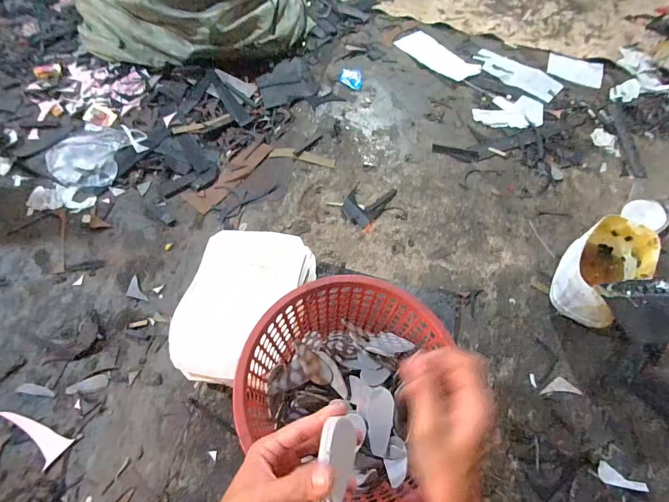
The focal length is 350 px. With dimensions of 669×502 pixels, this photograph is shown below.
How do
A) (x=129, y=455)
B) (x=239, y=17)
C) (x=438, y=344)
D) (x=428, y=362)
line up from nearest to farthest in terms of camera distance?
(x=428, y=362), (x=438, y=344), (x=129, y=455), (x=239, y=17)

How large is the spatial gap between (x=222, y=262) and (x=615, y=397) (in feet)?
2.43

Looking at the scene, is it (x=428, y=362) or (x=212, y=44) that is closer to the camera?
(x=428, y=362)

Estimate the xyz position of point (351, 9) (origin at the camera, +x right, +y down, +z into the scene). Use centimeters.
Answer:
(6.1, -89.2, 128.0)

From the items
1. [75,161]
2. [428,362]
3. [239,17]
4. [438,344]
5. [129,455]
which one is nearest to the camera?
[428,362]

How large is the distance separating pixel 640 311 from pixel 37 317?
3.807 ft

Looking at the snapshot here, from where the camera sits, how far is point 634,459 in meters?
0.57

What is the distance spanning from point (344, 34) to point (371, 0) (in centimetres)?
25.2

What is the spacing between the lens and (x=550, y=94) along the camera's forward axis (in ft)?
3.44

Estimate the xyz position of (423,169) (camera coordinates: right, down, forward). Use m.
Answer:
(0.229, -0.209, 0.892)

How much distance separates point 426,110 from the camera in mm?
1005

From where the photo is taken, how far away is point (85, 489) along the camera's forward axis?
57.7 centimetres

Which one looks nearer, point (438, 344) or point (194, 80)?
point (438, 344)

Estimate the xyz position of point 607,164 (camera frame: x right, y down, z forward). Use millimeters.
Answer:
(725, -230, 921)

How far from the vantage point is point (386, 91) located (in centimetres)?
103.8

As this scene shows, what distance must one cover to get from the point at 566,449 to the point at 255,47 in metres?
1.25

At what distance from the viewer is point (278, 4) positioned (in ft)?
3.53

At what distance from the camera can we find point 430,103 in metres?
1.02

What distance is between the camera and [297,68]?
1.13 metres

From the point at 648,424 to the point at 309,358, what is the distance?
1.977ft

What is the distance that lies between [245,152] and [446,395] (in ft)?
2.72

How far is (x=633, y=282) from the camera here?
0.58 metres

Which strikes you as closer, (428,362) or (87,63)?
(428,362)
